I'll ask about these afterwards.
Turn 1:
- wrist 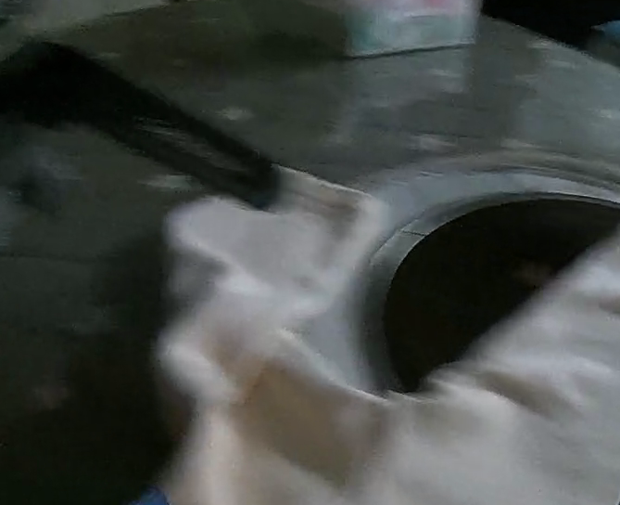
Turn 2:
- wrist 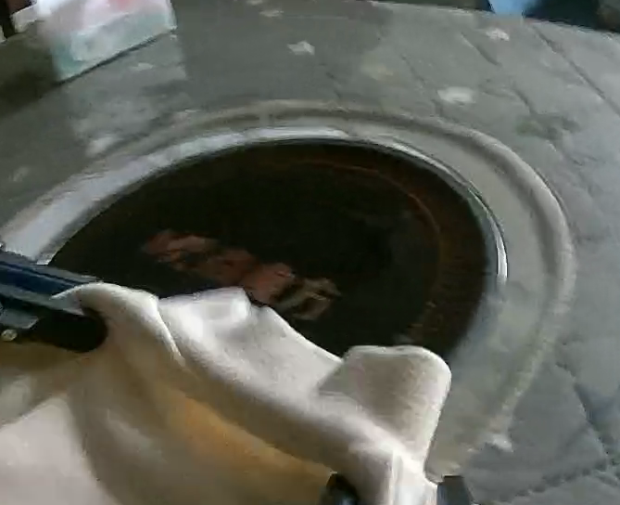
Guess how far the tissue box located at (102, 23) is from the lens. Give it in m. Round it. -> ~0.58 m.
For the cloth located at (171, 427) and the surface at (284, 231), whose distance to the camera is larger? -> The surface at (284, 231).
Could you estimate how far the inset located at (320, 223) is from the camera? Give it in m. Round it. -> ~0.34 m.
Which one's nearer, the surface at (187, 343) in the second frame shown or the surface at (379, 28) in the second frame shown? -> The surface at (187, 343) in the second frame shown.
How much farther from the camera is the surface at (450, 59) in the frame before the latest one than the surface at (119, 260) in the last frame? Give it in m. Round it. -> 0.22 m.
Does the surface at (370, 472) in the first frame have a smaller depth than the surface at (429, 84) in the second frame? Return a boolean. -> True
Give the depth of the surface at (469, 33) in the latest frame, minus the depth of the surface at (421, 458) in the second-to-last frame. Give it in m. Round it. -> 0.29 m.
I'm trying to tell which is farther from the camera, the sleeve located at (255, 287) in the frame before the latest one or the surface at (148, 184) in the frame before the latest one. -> The surface at (148, 184) in the frame before the latest one.
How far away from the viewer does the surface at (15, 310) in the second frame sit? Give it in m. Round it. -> ~0.24 m.
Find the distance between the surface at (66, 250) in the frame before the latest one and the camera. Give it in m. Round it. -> ~0.33 m.
